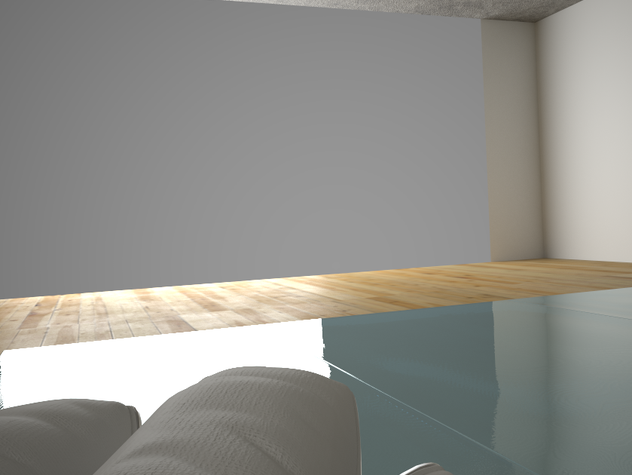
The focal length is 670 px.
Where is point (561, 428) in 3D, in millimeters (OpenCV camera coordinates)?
(545, 424, 1469)

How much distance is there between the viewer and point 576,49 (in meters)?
6.31

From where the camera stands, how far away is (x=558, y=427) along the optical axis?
1.48 m

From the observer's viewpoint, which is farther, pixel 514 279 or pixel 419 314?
pixel 514 279

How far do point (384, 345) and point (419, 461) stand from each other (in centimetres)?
123

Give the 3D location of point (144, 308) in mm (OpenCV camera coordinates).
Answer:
(-1063, 441, 4172)

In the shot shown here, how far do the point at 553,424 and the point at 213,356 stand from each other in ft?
4.51

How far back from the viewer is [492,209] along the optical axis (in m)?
6.72

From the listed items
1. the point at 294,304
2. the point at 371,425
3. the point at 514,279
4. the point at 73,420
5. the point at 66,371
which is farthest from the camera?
the point at 514,279

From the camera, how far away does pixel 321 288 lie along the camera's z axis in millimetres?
4892

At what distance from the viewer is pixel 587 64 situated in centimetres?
619

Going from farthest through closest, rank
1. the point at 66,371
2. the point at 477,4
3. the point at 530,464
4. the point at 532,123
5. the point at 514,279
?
the point at 532,123 > the point at 477,4 > the point at 514,279 > the point at 66,371 > the point at 530,464

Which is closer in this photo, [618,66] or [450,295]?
[450,295]

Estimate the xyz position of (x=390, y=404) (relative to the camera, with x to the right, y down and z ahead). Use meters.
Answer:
(0.19, 0.44, 1.74)

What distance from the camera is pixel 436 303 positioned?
12.2ft

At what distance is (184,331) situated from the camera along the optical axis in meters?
3.17

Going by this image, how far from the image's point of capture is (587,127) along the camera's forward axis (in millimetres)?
6221

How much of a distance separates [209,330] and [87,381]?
38.8 inches

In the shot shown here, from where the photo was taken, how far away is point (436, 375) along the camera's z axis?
2.03 metres

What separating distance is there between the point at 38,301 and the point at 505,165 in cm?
452

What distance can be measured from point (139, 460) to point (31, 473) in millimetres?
144

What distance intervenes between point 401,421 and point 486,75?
18.7ft

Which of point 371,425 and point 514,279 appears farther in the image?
point 514,279
